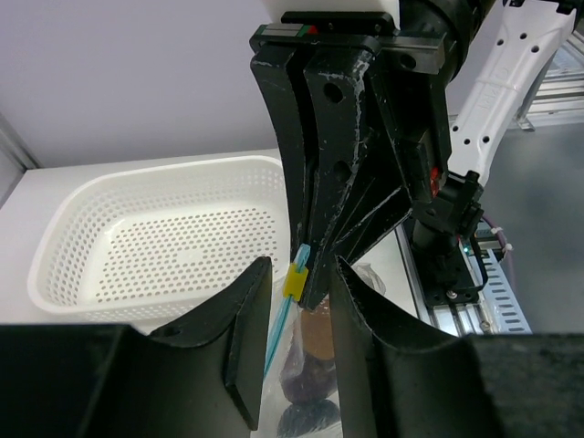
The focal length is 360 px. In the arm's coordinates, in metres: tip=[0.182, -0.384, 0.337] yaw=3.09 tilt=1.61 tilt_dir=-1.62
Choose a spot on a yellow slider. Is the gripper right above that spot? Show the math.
Yellow slider: at (294, 282)
Spot straight below the gripper: (302, 284)
Offset right in the image ≈ -0.004 m
Offset up in the image ≈ 0.001 m
Image right, in the arm's axes = (cos(yaw), sin(yaw)) = (cos(3.09), sin(3.09)) = (-0.999, 0.052)
Image up, in the arm's axes = (-sin(yaw), cos(yaw)) = (-0.052, -0.999)
Move = offset right * image right + offset up * image up = -0.004 * (-0.999, 0.052) + 0.001 * (-0.052, -0.999) = (0.004, -0.001) m
Target = tip + move = (0.182, -0.384) + (0.004, -0.001) = (0.186, -0.385) m
Distance to move = sqrt(0.004^2 + (-0.001)^2) = 0.004 m
Lined up (within 0.02 m)? 0.004 < 0.02, so yes
